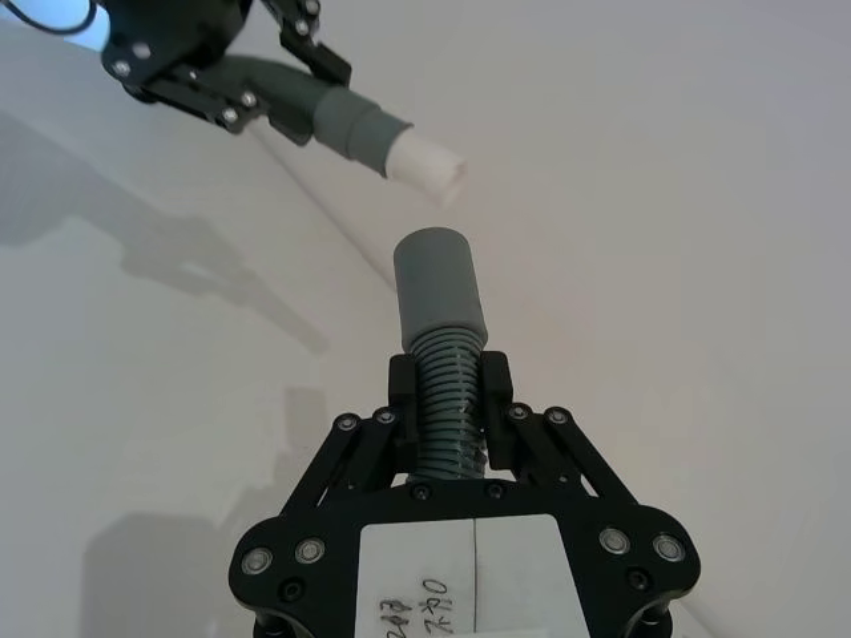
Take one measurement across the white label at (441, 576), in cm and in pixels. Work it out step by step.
Physical size ≈ 4.0 cm
Endpoints: (359, 576), (571, 576)
Size in pixels = 571 - 359 = 212 px
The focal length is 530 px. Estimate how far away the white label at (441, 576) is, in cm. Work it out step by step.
Distance from the camera = focal length × physical size / size in pixels = 530 × 4.0 / 212 = 10.0 cm
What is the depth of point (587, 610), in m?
0.096
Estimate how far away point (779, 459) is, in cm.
36.9
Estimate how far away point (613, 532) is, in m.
0.105
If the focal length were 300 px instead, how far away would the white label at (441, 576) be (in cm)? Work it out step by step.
Distance from the camera = focal length × physical size / size in pixels = 300 × 4.0 / 212 = 5.7 cm
